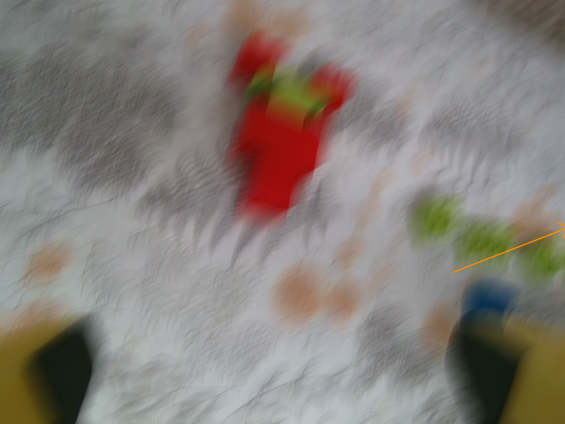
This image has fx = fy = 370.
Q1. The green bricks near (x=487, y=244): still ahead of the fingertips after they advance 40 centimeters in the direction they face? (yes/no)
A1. no

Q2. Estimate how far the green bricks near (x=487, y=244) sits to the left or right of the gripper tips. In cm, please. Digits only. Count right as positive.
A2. +21.5

